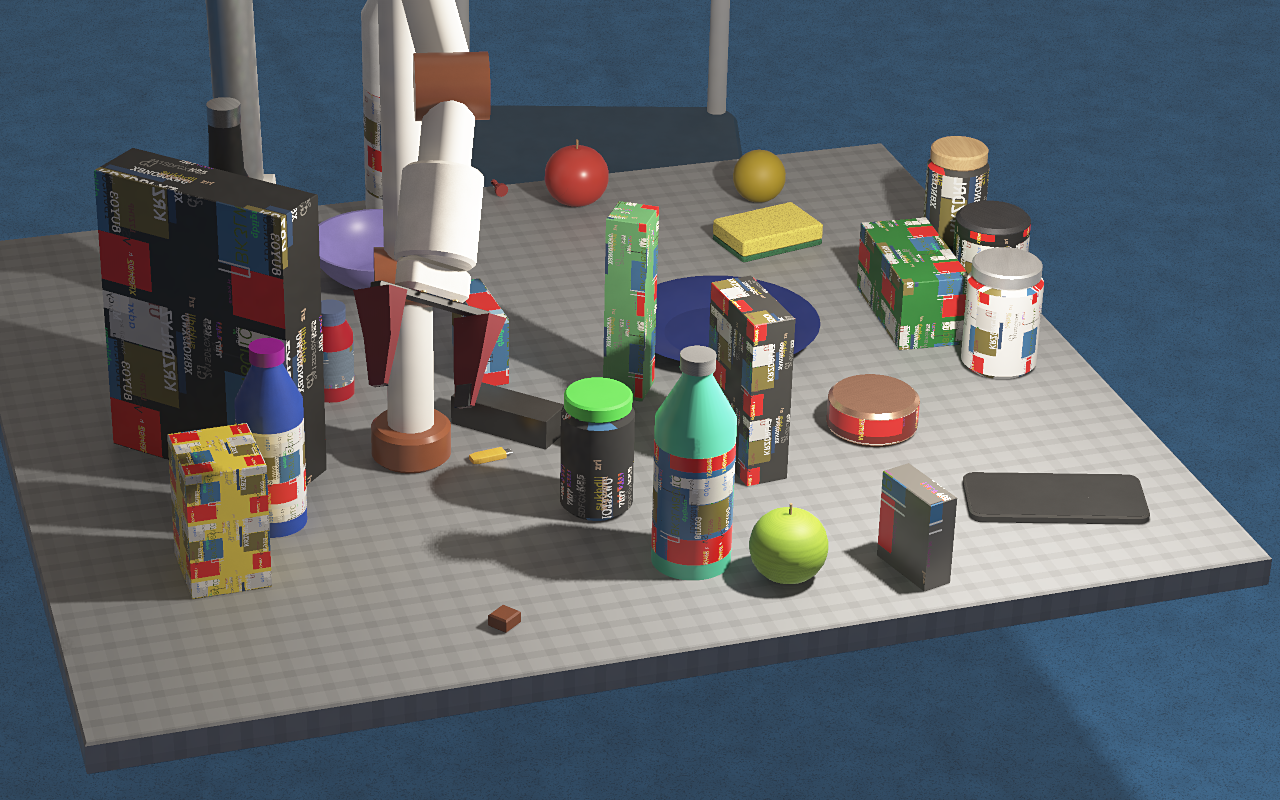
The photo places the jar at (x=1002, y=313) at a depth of 9.3 ft.
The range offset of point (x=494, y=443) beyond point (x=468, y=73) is 1.2 ft.
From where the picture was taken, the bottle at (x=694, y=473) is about 8.1 ft away.
